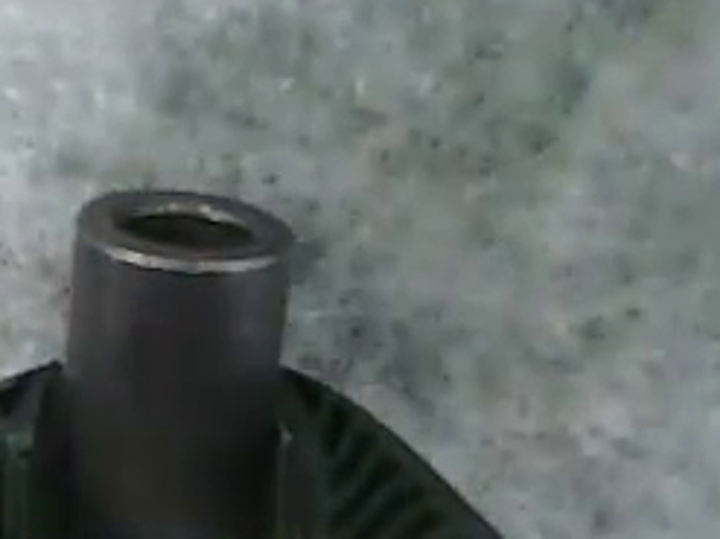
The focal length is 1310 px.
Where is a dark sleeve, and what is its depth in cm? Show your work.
Pixel: (167, 374)
Edge pixels: (65, 407), (277, 421)
Apparent size = sqrt((277 - 65)^2 + (421 - 407)^2) = 212 px
Actual size: about 1.8 cm
Depth = focal length * actual size / apparent size = 1310 * 1.8 / 212 = 11.1 cm
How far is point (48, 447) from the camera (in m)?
0.114
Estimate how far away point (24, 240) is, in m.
0.127
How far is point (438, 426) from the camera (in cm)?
13.1
